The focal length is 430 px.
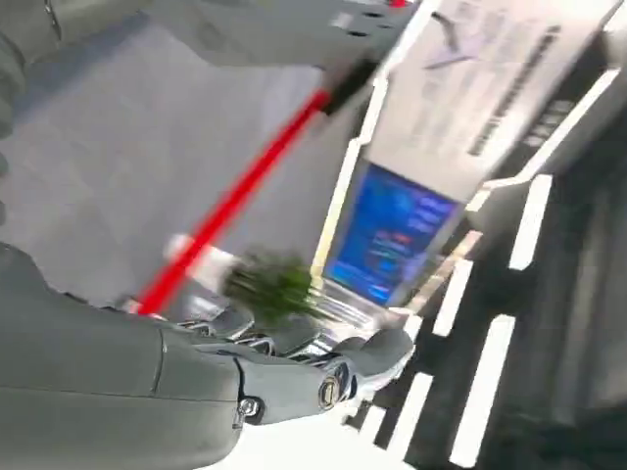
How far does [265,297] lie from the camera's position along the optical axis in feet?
8.84

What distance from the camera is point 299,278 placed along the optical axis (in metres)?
2.70

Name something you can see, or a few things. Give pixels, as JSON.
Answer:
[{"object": "blurred blue screen", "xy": [386, 236]}]

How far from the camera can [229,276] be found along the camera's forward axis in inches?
109.82

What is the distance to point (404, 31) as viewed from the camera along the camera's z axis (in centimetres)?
97.1

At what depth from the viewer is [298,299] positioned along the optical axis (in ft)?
8.73

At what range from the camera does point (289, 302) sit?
266.2cm
